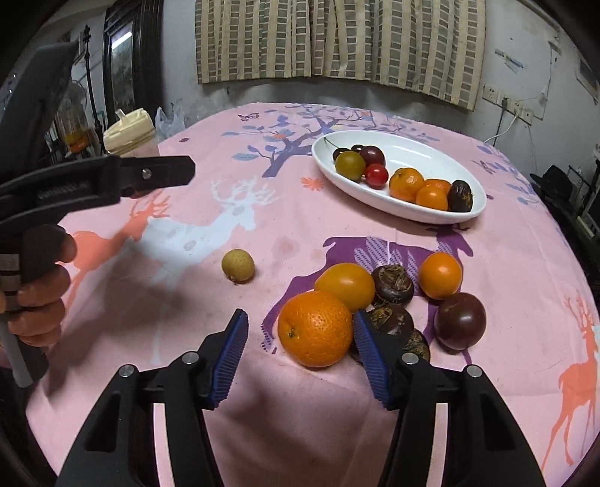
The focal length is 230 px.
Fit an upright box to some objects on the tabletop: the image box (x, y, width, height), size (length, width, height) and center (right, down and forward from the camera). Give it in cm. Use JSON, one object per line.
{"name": "orange fruit", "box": [278, 290, 75, 77], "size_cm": [4.0, 3.5, 3.9], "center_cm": [0.8, 5.3, 12.5]}

